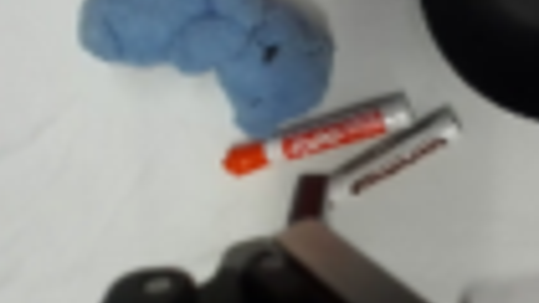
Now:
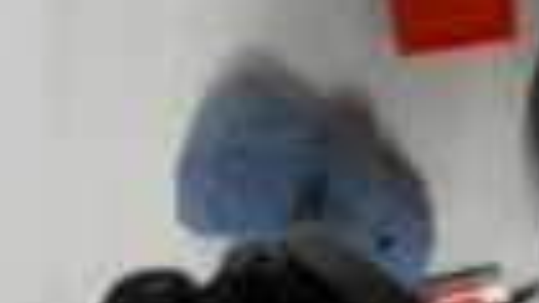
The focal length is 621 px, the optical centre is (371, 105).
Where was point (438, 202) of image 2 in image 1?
[331, 30]
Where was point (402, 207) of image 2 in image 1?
[287, 23]
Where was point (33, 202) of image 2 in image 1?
out of view
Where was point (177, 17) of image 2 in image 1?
out of view
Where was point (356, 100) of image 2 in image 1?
out of view
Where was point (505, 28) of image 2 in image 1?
out of view
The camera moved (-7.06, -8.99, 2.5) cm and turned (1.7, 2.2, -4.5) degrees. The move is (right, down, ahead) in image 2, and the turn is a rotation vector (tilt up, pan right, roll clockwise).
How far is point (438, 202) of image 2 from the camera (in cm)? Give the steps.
Same point in image 1: (331, 30)
Lens distortion: small
Without the rotation = (331, 30) rotated by (-1.7, -2.2, 4.5) degrees = (312, 45)
Disparity in y = 45 - 202 = -157 px
Pixels from centre = 45 - 105 = -60 px
Depth = (focal length * move down - pixels from centre * move ahead) / disparity = (621 * (-8.99) - (-60) * 2.5) / (-157) = (-5582.79 - (-150)) / (-157) = -5432.79 / (-157) = 34.6 cm
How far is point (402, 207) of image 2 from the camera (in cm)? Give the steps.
Same point in image 1: (287, 23)
Lens distortion: small
Without the rotation = (287, 23) rotated by (-1.7, -2.2, 4.5) degrees = (269, 34)
Disparity in y = 34 - 207 = -173 px
Pixels from centre = 34 - 105 = -71 px
Depth = (focal length * move down - pixels from centre * move ahead) / disparity = (621 * (-8.99) - (-71) * 2.5) / (-173) = (-5582.79 - (-177.5)) / (-173) = -5405.29 / (-173) = 31.2 cm
